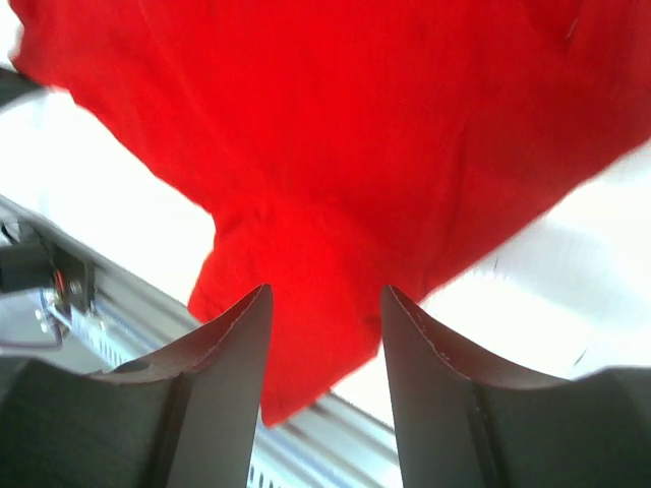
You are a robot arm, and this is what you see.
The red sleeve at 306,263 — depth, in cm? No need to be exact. Estimated at 26 centimeters.
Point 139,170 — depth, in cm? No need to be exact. Estimated at 37 centimeters.
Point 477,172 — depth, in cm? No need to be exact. Estimated at 19 centimeters.
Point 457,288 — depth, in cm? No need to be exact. Estimated at 21 centimeters.
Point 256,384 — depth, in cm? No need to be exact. Estimated at 12 centimeters.
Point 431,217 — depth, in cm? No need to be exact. Estimated at 21 centimeters.
